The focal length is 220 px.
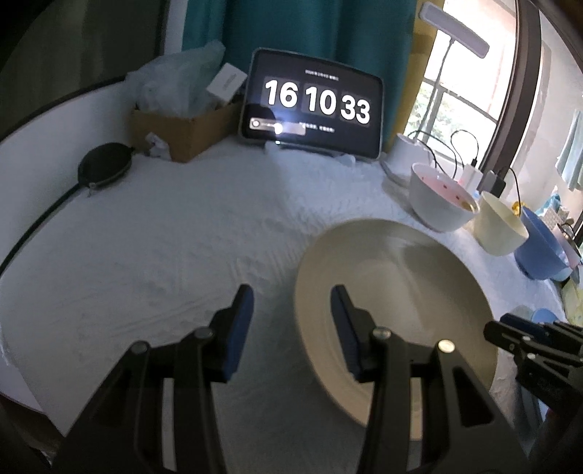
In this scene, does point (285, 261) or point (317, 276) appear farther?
point (285, 261)

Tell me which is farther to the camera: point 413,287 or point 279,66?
point 279,66

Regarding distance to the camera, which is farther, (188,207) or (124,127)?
(124,127)

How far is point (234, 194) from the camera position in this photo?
0.237m

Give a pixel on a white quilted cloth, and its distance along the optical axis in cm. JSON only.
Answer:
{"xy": [182, 237], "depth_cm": 18.0}

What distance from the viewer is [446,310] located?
0.166 metres

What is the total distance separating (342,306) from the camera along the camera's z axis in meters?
0.099

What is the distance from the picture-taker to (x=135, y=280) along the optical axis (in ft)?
0.458

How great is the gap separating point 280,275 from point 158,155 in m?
0.255

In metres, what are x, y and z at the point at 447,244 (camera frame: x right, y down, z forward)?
(0.214, 0.012, 0.248)

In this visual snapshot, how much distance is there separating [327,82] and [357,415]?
427 mm

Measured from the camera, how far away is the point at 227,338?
76mm

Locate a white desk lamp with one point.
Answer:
[454, 28]

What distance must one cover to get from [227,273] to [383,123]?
0.405 m

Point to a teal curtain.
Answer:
(291, 32)

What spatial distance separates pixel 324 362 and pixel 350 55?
46.7 centimetres

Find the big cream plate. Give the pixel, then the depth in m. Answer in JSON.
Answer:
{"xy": [394, 291], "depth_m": 0.176}

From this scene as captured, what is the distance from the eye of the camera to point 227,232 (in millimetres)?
195

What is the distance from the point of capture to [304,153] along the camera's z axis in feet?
1.153

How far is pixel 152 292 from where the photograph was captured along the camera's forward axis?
13.7 centimetres

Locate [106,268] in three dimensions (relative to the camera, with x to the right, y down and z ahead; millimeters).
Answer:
(-152, 28, 138)
